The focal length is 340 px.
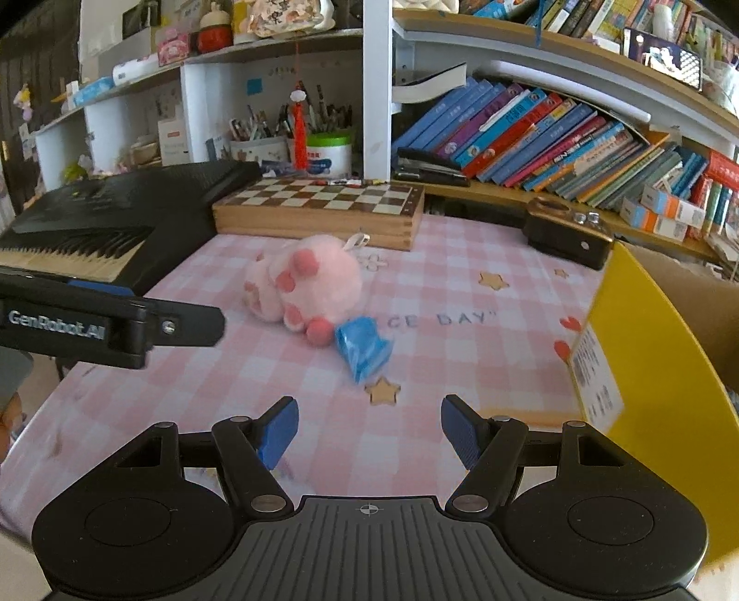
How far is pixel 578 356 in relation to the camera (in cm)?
24.6

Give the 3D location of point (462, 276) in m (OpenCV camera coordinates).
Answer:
(0.102, -0.049, 0.376)

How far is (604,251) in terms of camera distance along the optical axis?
38.5 centimetres

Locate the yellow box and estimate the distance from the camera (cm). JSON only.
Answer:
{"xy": [647, 364], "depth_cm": 15.0}

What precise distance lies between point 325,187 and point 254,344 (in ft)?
0.961

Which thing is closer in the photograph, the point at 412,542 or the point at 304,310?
the point at 412,542

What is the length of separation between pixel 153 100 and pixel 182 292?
889 mm

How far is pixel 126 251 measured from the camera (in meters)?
0.404

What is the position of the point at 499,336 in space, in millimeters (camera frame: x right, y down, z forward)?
(115, 15, 295)

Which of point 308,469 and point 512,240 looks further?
point 512,240

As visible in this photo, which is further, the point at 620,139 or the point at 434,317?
the point at 620,139

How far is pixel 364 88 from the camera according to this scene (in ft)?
1.396

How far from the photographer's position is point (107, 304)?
0.248ft

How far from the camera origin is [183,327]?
12.7 centimetres

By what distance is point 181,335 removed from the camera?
0.126 metres

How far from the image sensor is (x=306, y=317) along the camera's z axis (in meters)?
0.275

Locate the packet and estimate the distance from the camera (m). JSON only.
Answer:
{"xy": [363, 347], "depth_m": 0.252}

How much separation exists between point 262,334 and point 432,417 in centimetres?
16.2

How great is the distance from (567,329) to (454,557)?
1.058 ft
